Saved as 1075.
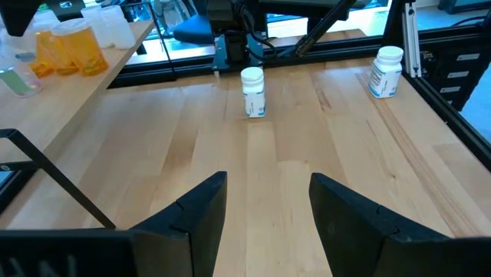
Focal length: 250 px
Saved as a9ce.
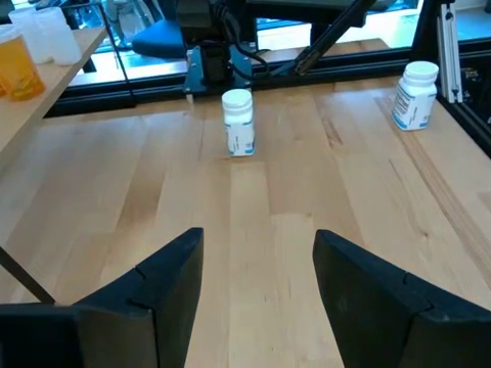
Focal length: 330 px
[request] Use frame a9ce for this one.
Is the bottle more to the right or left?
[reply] Right.
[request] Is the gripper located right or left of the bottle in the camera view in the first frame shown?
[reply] Left.
